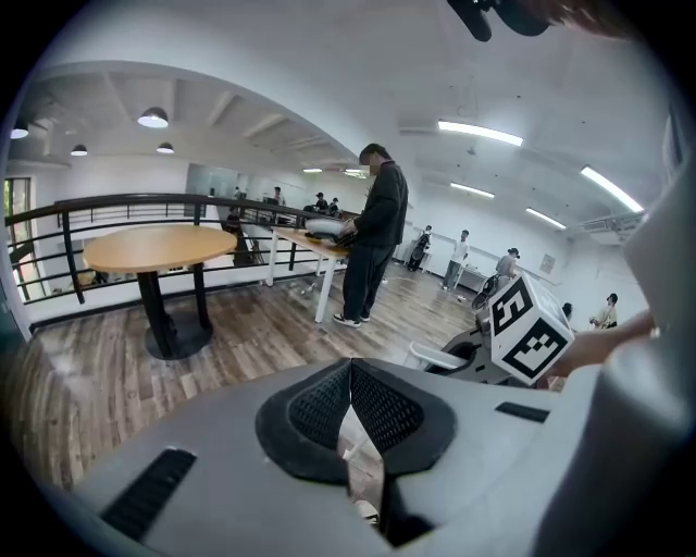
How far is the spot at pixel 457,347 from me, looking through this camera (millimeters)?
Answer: ~207 millimeters
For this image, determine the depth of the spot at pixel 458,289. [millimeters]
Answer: ~4760 millimeters
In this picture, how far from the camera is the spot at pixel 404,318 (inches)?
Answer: ~85.9 inches
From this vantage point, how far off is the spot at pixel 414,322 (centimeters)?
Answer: ~213.6 centimeters
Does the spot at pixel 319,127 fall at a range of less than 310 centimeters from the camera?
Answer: yep
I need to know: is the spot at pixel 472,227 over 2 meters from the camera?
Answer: yep
